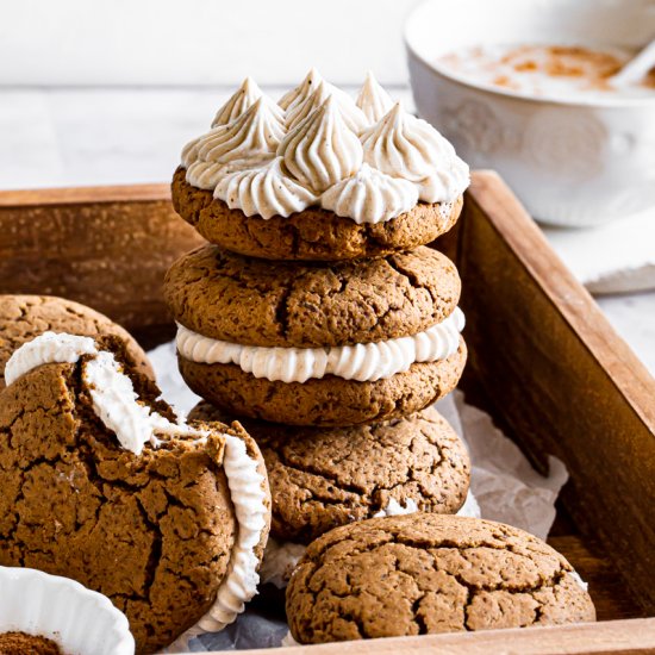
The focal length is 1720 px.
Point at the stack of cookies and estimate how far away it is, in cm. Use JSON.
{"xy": [325, 299], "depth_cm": 40.5}
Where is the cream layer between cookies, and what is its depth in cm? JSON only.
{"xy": [326, 357], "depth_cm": 40.9}
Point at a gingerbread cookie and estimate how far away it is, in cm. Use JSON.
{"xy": [430, 580], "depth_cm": 37.5}
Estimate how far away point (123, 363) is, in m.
0.412
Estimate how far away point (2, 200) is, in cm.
52.3
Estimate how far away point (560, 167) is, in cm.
59.0
